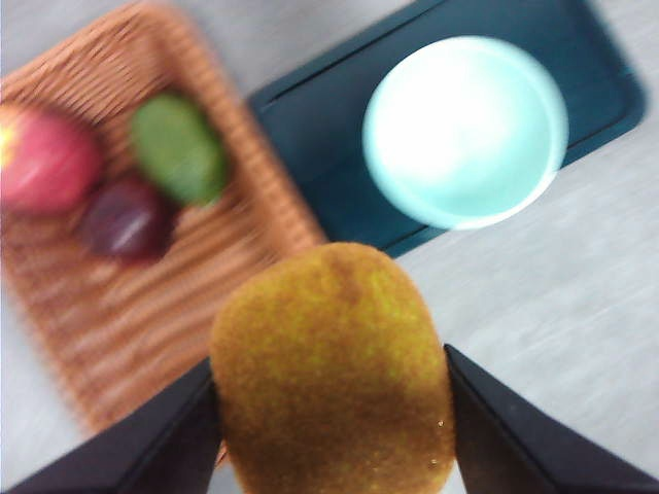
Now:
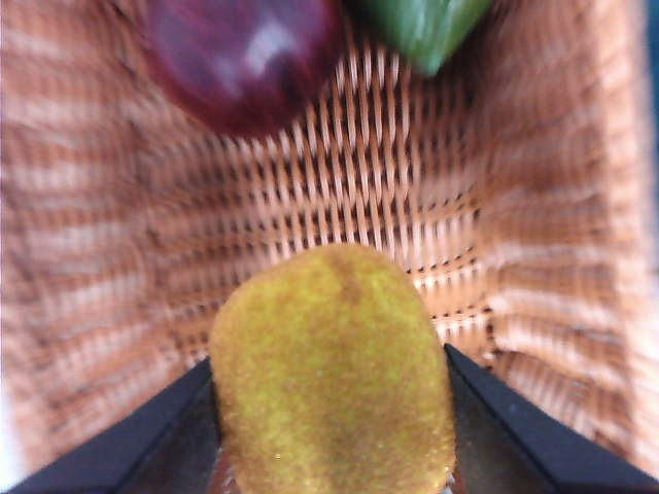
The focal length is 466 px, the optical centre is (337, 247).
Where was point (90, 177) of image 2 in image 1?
[88, 307]
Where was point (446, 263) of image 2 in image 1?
hidden
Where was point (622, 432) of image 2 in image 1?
hidden
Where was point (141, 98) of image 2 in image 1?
[103, 263]
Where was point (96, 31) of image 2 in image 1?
[73, 241]
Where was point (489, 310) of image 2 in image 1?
hidden
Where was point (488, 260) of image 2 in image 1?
hidden
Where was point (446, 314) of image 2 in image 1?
hidden
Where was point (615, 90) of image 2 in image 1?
[277, 187]
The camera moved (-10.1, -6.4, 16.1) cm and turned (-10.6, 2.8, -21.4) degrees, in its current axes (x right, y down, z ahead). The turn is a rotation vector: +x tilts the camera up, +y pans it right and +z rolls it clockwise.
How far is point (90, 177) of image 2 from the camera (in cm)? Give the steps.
In image 1: (88, 307)
Lens distortion: small
Without the rotation = (88, 307) rotated by (10.6, -2.8, 21.4) degrees = (66, 120)
Shift in y = 120 - 177 = -57 px
Pixels from centre = 120 - 247 = -127 px
Depth = (focal length · move down - pixels from centre · move ahead) / shift = (466 · (-6.4) - (-127) · 16.1) / (-57) = (-2982.4 - (-2044.7)) / (-57) = -937.7 / (-57) = 16.5 cm
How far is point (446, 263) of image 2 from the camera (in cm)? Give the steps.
In image 1: hidden, so can't triangulate
Depth by eye ≈ 18.9 cm
